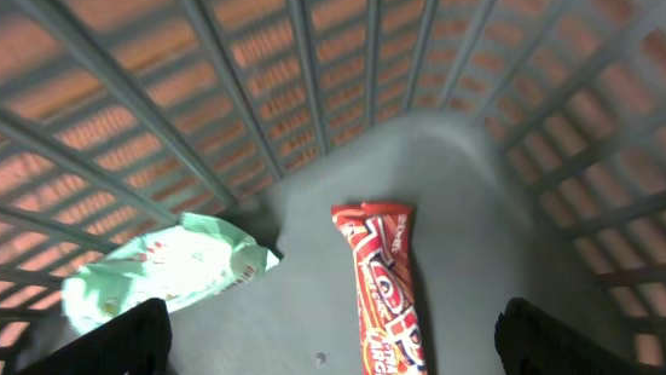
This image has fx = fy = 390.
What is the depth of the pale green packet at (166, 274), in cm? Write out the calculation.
Real size ≈ 4.9 cm
Edge pixels: (150, 233), (180, 307)
Apparent size = √((180 - 150)² + (307 - 233)²) = 80 px
Distance = focal length × real size / apparent size = 390 × 4.9 / 80 = 23.9 cm
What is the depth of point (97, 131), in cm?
15.0
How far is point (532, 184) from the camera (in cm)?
26.9
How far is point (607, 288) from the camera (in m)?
0.24
